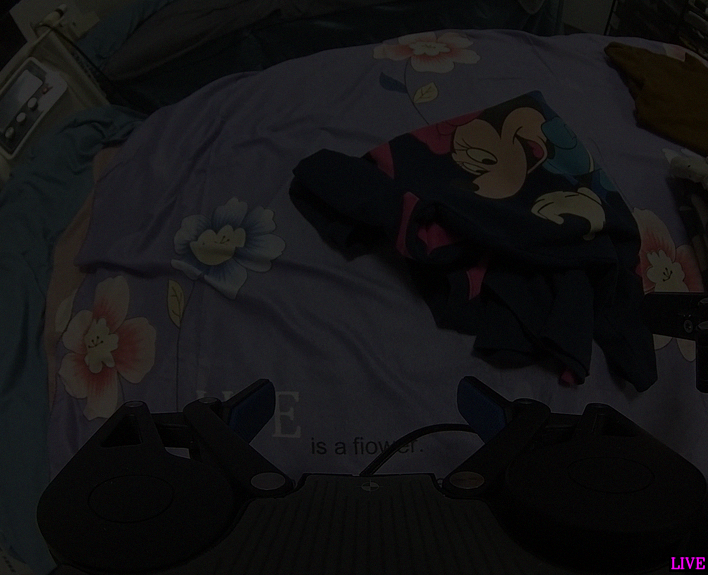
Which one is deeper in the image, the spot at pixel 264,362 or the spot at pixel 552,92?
The spot at pixel 552,92
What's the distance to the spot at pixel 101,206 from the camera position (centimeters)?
~38 centimetres
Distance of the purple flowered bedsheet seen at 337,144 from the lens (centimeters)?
~35 centimetres
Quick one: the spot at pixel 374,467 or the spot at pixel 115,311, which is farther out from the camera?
The spot at pixel 115,311
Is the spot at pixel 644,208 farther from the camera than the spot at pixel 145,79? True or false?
False
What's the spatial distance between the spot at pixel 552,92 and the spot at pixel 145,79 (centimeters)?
~117 centimetres
